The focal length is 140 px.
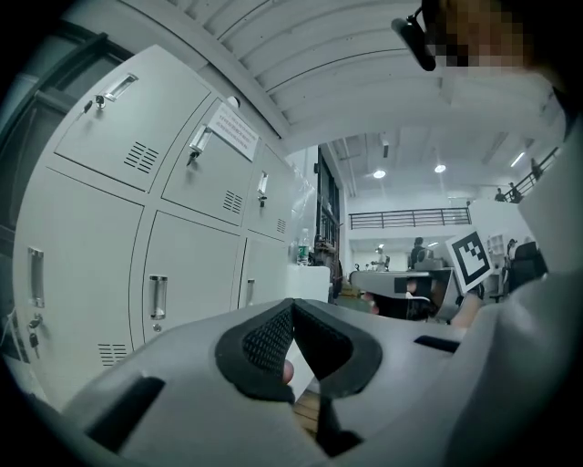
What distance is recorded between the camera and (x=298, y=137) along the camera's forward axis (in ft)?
4.565

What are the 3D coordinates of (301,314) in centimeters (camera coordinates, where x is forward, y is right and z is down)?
(8.9, 0.7, 5.9)

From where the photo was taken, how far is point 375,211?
17.836 ft

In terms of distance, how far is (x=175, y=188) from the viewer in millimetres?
275

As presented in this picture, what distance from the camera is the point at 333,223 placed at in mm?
4541

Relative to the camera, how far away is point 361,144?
3.884 metres

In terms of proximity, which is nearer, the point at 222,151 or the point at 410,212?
the point at 222,151

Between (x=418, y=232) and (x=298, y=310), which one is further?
(x=418, y=232)

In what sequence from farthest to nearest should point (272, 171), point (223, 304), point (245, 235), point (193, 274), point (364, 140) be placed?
point (364, 140)
point (272, 171)
point (245, 235)
point (223, 304)
point (193, 274)

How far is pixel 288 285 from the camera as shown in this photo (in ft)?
2.278

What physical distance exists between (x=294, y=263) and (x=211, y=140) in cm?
78.2

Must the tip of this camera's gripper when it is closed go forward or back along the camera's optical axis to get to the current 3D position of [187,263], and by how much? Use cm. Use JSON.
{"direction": "forward", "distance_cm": 18.8}

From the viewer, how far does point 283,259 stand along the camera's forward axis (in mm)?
683

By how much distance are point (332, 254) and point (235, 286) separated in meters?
2.465

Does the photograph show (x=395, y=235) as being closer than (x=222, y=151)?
No

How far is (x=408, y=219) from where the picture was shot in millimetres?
4843

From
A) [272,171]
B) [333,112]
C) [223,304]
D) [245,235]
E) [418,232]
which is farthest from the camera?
[418,232]

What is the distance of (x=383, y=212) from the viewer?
529.7cm

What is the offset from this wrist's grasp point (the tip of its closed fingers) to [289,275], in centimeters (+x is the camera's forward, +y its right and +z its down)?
(59.6, -2.1, 18.0)

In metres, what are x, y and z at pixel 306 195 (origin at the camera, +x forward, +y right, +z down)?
(1.077, 0.118, -0.282)

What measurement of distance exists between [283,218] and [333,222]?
408.9 centimetres

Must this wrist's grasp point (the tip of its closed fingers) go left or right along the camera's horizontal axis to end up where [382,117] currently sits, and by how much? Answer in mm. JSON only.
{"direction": "right", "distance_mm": 840}

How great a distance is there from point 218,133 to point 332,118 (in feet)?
4.412

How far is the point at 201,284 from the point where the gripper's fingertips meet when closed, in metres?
0.348

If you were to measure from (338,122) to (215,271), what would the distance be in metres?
1.580

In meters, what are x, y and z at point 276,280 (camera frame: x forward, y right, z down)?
(0.617, -0.071, 0.231)

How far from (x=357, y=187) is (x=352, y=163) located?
1234mm
